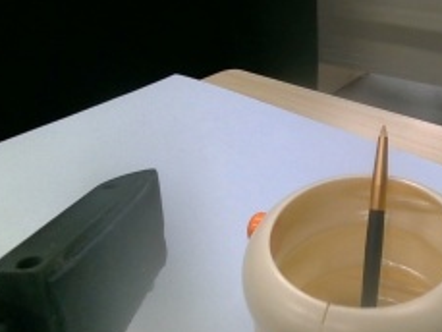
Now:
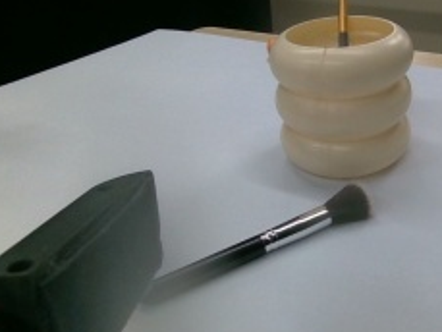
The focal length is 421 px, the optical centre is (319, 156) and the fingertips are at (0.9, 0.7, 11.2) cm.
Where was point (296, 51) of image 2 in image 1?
[280, 287]
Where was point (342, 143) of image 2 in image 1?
out of view
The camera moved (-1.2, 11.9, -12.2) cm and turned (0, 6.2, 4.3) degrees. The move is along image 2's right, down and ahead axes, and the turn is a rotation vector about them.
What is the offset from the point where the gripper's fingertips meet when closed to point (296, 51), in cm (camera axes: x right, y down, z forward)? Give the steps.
Match in image 1: (280, 287)
Lens distortion: small
With the camera's turn undone = (280, 287) rotated by (0, -6.2, -4.3) degrees = (244, 293)
Shift in y = 293 - 51 = 242 px
Pixels from centre = 293 - 156 = 137 px
Depth = (focal length * move down - pixels from centre * move ahead) / shift = (421 * 11.9 - 137 * (-12.2)) / 242 = (5009.9 - (-1671.4)) / 242 = 6681.3 / 242 = 27.6 cm
Right of the camera = (x - centre x) * depth / focal length = (296 - 319) * 27.6 / 421 = -1.5 cm
Down from the camera = (y - centre y) * depth / focal length = (51 - 156) * 27.6 / 421 = -6.9 cm
From the fingertips = (right, down, depth) - fingertips = (-1.5, -6.9, 27.6) - (0.9, 0.7, 11.2) = (-2.4, -7.6, 16.4) cm
Between the fingers? no
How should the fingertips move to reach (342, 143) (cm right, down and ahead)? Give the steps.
Match in image 1: out of view, so can't triangulate
Estimated depth ~ 29.5 cm
Right of the camera = (x - centre x) * depth / focal length = (342 - 319) * 29.5 / 421 = 1.6 cm
Down from the camera = (y - centre y) * depth / focal length = (143 - 156) * 29.5 / 421 = -0.9 cm
From the fingertips = (right, down, depth) - fingertips = (1.6, -0.9, 29.5) - (0.9, 0.7, 11.2) = (0.7, -1.6, 18.3) cm
Between the fingers? no
